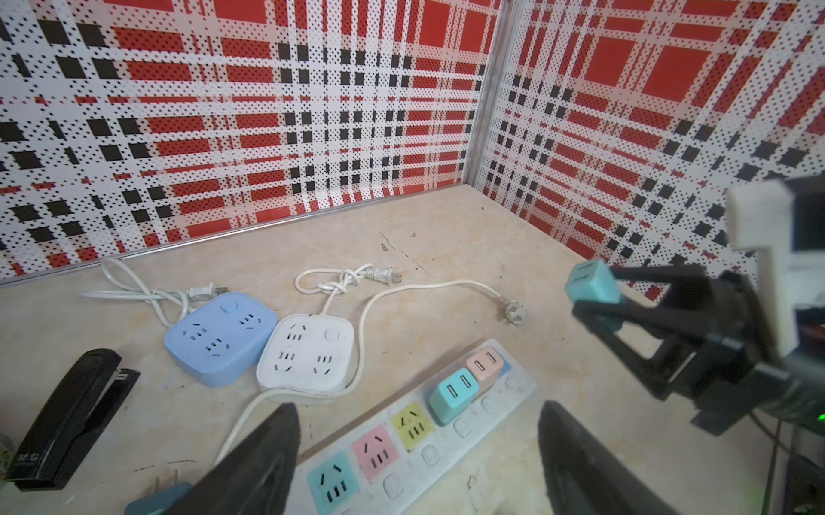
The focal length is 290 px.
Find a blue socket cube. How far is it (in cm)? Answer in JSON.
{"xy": [453, 394], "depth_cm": 27.9}
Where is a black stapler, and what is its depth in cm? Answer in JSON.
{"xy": [90, 394], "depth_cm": 26.5}
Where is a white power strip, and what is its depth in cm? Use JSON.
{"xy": [331, 487], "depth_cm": 24.6}
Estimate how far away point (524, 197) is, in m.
0.79
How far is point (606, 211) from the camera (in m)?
0.64
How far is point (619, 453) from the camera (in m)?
0.33
